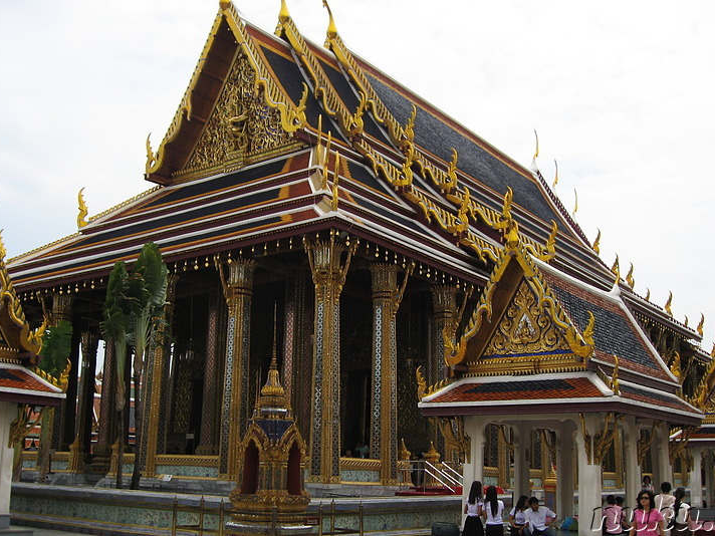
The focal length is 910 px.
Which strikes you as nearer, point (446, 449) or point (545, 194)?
point (446, 449)

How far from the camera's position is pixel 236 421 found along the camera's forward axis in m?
16.1

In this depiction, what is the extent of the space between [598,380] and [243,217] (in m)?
9.20

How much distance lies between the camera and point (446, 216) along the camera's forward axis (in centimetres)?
1971

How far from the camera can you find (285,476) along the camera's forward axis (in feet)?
35.2

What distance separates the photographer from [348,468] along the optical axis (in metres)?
15.5

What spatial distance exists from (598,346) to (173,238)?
1010 centimetres

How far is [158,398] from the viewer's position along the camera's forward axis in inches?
685

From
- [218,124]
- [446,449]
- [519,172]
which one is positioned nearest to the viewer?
[446,449]

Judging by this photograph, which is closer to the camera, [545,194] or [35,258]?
[35,258]

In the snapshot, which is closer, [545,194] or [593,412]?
[593,412]

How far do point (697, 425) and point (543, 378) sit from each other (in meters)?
3.48

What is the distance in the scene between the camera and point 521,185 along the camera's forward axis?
31016 millimetres

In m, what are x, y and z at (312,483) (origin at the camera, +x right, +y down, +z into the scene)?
(-0.73, 3.53, 14.88)

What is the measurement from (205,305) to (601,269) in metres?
14.3

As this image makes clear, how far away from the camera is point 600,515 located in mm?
9597

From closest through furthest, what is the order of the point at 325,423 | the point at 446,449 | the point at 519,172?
the point at 325,423 < the point at 446,449 < the point at 519,172

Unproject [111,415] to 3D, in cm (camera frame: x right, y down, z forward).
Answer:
(-556, 333, 2064)

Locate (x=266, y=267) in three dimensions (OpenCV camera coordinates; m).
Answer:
(-1.79, -0.01, 17.87)

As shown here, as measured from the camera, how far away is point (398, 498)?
13.9 meters

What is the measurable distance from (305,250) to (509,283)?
641cm

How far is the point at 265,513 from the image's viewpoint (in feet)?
34.1

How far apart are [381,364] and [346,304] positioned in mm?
4346
